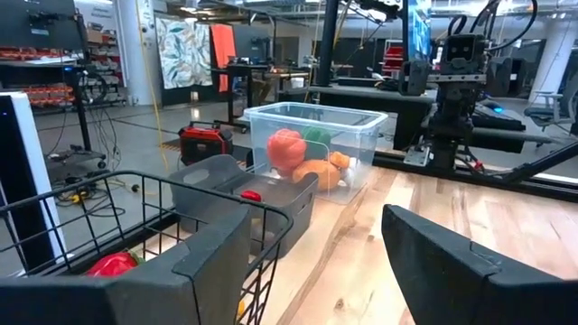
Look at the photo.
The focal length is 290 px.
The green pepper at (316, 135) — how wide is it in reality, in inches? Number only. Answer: 1.7
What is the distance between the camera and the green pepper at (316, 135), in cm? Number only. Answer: 50.9
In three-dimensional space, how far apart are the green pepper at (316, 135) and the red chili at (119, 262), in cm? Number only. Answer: 34.6
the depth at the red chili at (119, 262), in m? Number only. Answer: 0.263
